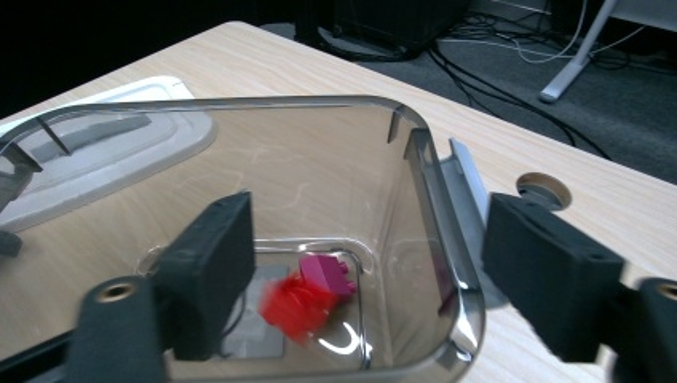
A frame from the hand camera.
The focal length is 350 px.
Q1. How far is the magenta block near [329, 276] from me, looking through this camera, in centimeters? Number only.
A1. 23.6

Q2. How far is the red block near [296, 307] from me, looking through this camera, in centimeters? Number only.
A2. 22.4

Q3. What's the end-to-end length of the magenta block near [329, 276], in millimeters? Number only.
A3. 43

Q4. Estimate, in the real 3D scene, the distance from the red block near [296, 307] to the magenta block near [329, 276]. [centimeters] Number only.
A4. 3.0

